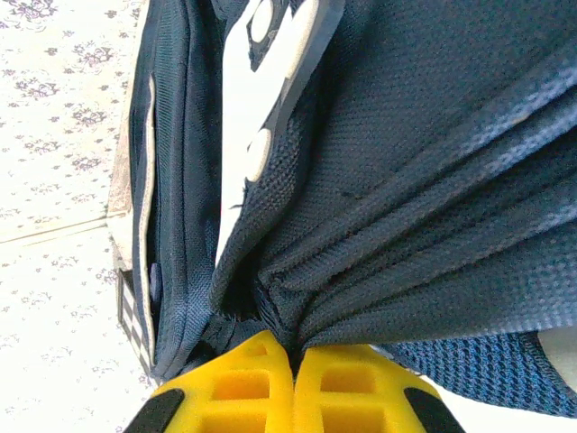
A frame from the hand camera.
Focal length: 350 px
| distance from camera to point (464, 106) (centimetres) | 5.6 |
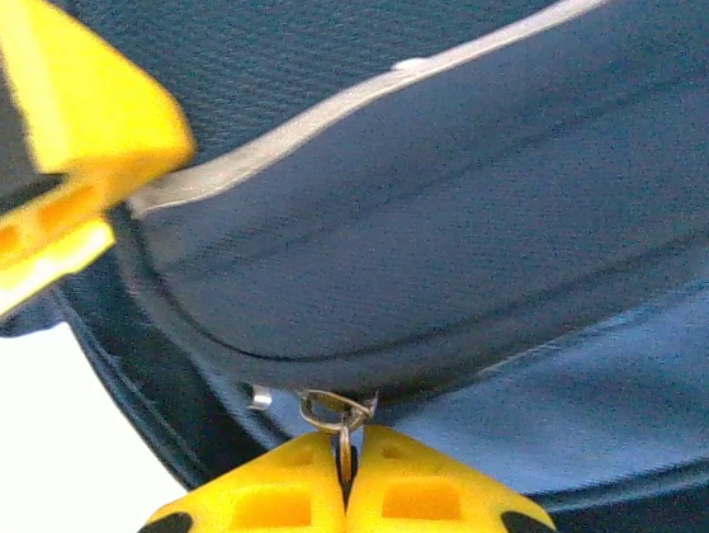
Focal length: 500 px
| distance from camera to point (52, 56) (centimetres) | 7.6 |
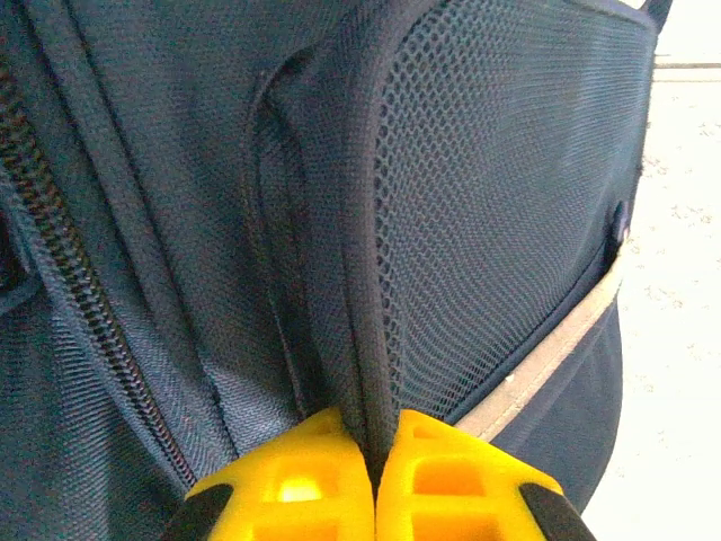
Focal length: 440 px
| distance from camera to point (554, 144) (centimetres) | 13.1 |
